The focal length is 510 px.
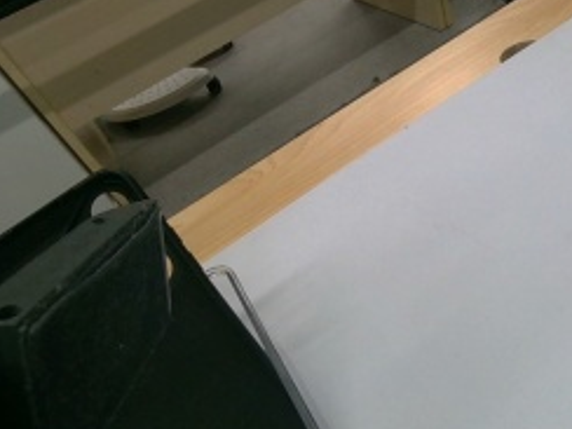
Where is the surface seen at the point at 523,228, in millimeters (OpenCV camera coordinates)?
(140, 8, 285)

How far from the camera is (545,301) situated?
0.823 ft

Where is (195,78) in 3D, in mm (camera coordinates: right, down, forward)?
(-311, -478, 1808)

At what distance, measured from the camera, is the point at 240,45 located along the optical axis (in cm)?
211.0

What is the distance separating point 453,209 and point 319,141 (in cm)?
16.6

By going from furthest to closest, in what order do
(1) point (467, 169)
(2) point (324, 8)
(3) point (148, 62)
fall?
1. (2) point (324, 8)
2. (3) point (148, 62)
3. (1) point (467, 169)

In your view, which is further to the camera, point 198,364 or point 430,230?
point 430,230

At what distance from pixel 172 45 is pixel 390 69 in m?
0.69

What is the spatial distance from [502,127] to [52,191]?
124.3 cm

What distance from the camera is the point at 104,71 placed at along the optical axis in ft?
4.23

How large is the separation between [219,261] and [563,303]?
8.71 inches

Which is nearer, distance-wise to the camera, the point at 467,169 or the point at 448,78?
the point at 467,169

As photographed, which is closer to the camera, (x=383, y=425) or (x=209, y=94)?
(x=383, y=425)

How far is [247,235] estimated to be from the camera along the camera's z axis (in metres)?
0.37

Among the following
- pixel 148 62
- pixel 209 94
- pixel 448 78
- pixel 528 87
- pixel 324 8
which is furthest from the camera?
pixel 324 8

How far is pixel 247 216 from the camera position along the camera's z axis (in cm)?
41.6

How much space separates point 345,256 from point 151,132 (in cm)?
166.8

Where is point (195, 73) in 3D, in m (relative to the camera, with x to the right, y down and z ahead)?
(-0.315, -0.500, 1.827)

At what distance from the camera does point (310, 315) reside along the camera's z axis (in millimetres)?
304

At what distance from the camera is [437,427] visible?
232 mm

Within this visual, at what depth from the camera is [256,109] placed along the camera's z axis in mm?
1731

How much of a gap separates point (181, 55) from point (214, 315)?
122.1 cm

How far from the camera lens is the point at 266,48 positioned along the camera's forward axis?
79.55 inches
